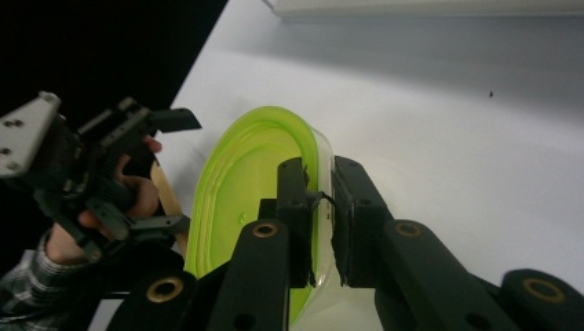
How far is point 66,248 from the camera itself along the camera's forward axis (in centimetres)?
27.2

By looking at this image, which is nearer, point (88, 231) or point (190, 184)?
point (88, 231)

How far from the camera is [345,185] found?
8.8cm

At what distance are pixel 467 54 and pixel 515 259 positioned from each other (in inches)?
4.16

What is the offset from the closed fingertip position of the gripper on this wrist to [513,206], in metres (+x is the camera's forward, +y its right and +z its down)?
(0.012, 0.084, 0.009)

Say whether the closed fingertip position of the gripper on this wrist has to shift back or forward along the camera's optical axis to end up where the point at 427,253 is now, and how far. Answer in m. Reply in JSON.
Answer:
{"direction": "back", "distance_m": 0.049}

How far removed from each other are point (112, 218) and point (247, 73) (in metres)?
0.200

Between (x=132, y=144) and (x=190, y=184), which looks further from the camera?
(x=190, y=184)

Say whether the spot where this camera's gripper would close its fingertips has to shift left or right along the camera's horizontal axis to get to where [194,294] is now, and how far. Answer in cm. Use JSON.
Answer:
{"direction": "left", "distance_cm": 2.7}

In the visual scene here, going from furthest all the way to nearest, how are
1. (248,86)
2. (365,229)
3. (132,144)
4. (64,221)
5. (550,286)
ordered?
(248,86), (132,144), (64,221), (365,229), (550,286)

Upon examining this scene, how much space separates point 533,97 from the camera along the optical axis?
0.430ft

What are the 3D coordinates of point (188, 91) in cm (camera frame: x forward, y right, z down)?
(44.6, -15.4, -11.1)

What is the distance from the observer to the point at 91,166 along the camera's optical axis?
0.243 m

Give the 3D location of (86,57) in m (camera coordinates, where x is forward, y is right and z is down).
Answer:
(0.709, -0.490, -0.261)

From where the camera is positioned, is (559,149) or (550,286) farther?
(559,149)

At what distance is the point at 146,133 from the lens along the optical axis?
26.2 cm

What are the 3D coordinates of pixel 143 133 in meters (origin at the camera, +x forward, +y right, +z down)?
(0.260, -0.128, -0.029)

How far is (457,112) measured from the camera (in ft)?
0.502

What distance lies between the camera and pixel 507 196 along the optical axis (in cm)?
12.7

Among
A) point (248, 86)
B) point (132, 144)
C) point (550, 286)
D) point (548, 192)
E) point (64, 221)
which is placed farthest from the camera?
point (248, 86)

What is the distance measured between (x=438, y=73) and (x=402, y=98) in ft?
0.075

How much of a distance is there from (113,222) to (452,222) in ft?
0.742

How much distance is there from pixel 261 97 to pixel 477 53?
191mm

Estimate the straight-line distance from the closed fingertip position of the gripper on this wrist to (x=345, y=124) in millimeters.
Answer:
105

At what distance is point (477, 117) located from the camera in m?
0.146

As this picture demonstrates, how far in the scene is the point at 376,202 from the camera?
0.078 metres

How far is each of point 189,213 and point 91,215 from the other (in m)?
0.101
